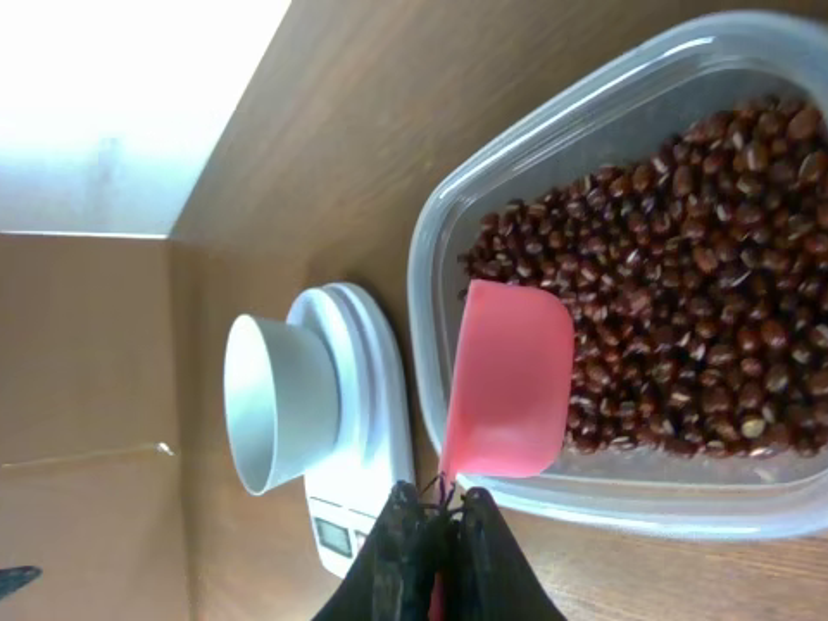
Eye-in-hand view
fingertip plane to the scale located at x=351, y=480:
0.228 m
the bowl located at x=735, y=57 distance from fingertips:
0.109 m
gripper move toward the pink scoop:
0.012 m to the right / 0.017 m up / 0.020 m forward
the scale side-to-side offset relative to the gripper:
0.071 m to the left
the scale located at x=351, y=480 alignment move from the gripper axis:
0.071 m to the left / 0.194 m down
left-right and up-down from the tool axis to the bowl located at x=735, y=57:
0.060 m to the right / 0.071 m up
